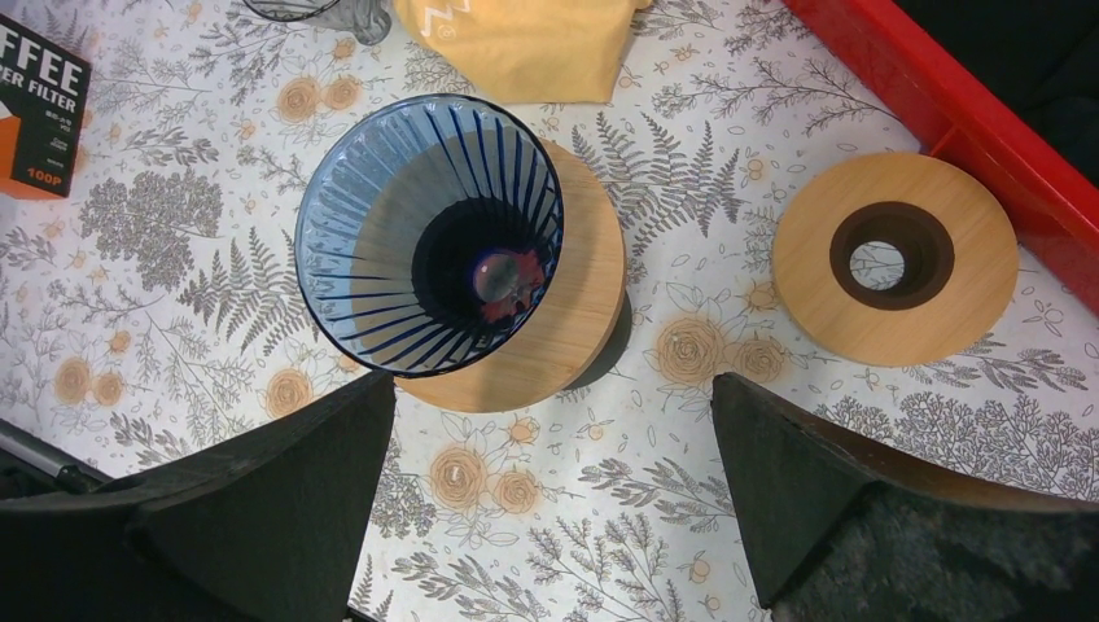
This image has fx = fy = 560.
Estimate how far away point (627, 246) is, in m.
0.365
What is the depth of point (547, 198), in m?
0.184
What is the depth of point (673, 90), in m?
0.373
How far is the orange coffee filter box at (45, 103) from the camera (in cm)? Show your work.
True size: about 13.5 cm
Endpoints: (45, 39), (45, 197)
Size in the image = 197 - 39 = 158 px
Depth = focal length * true size / size in the image = 560 * 13.5 / 158 = 47.8 cm
